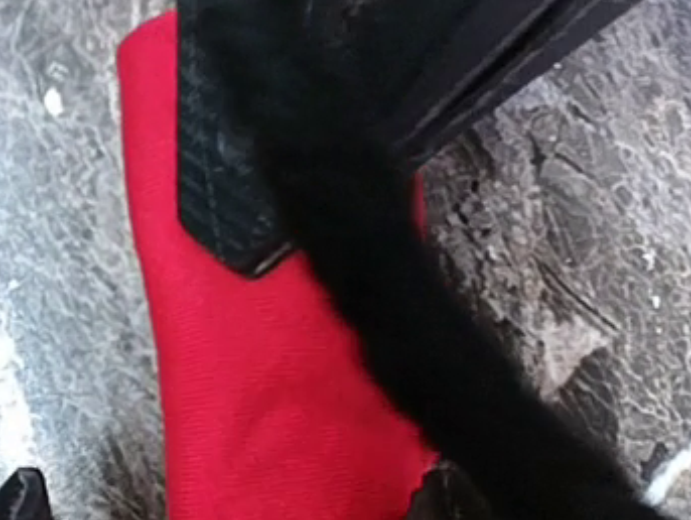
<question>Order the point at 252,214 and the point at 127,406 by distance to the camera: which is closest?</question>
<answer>point at 252,214</answer>
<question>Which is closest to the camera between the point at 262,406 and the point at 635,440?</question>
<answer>point at 262,406</answer>
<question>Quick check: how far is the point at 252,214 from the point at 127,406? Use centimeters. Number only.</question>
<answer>4.5</answer>
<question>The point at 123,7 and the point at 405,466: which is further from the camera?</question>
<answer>point at 123,7</answer>
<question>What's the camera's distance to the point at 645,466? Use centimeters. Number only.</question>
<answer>13.2</answer>
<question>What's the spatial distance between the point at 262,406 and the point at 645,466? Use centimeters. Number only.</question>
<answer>8.8</answer>
